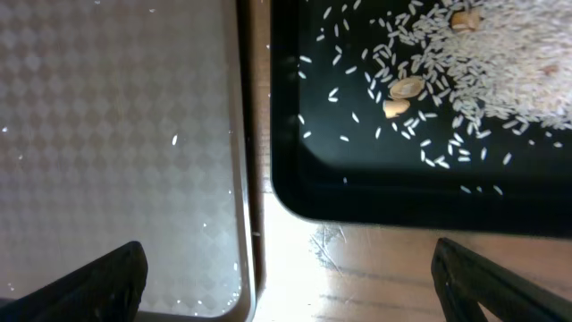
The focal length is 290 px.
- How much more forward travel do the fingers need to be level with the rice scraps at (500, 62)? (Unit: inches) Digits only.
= 3.9
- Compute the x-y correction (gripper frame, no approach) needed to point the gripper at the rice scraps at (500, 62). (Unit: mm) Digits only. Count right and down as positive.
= (123, -54)
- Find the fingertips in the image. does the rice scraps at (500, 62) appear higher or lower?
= higher
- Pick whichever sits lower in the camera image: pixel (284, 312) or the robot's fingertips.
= pixel (284, 312)
